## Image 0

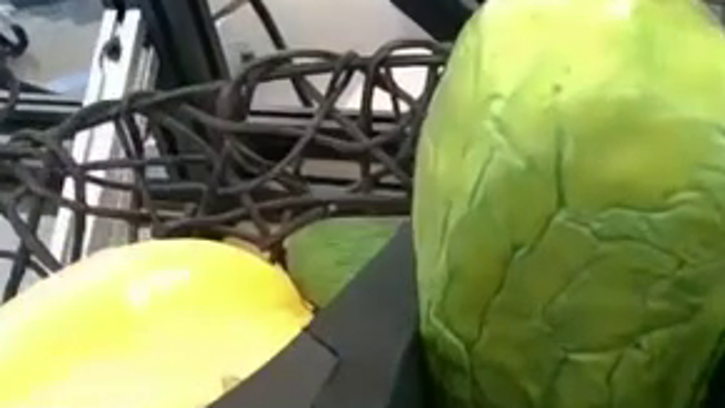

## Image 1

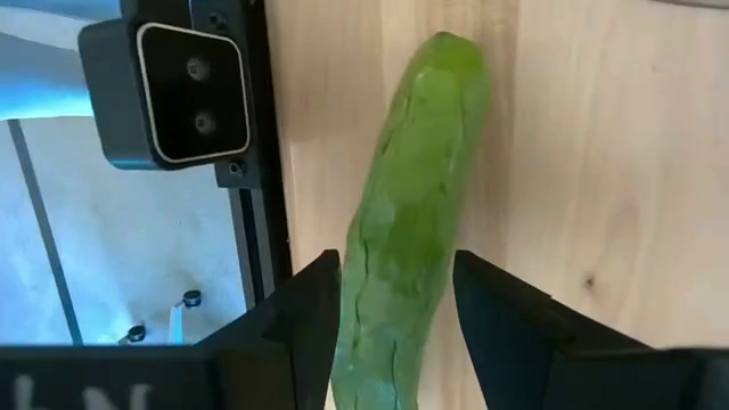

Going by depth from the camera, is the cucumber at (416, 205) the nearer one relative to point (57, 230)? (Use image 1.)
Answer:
yes
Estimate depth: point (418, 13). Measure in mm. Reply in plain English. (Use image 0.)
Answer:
I'd estimate 307 mm.
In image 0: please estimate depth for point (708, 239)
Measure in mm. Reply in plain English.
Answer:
Point (708, 239) sits about 70 mm away.
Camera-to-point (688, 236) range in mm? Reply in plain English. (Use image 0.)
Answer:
Looks like 70 mm.
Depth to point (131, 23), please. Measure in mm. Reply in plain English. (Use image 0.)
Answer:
It's 363 mm away.
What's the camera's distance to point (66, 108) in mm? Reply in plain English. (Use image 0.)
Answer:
I'd say 522 mm.
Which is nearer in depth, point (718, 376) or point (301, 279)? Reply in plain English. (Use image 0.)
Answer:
Point (718, 376) is in front.
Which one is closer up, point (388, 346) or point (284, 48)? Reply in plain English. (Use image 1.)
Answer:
Point (388, 346), by the look of it.
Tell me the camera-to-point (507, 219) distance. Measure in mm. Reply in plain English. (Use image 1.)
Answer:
It's roughly 131 mm from the lens.
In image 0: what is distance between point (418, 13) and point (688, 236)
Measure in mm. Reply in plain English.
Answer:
Looks like 249 mm.
